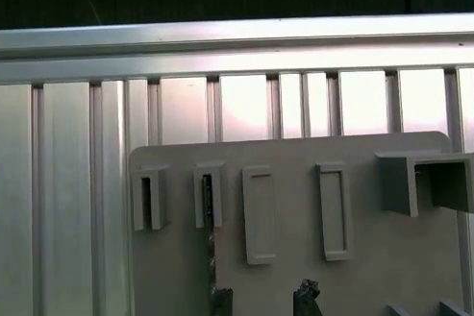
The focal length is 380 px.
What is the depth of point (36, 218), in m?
0.249
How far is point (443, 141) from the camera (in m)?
0.246
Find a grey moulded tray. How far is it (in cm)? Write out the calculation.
Location: (346, 213)
Edge pixels: (131, 263), (459, 247)
Size in the image = √((459 - 131)² + (263 - 247)²) = 328 px
Physical size ≈ 20.9 cm
Distance from the camera = focal length × physical size / size in the image = 380 × 20.9 / 328 = 24.2 cm
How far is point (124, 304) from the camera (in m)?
0.246
